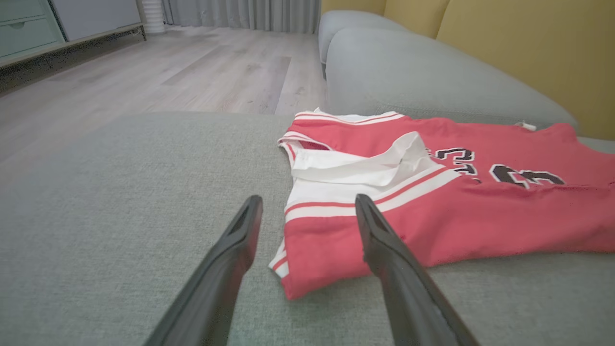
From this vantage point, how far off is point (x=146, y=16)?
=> Around 230.0 centimetres.
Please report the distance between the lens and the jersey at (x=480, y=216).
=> Around 17.1 centimetres.
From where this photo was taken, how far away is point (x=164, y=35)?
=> Around 246.0 centimetres.
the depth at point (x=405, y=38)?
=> Around 99.6 centimetres.
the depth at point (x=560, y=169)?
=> Around 24.7 centimetres.
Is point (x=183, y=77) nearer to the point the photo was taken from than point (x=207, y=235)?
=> No.
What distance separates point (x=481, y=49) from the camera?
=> Around 94.6 centimetres.
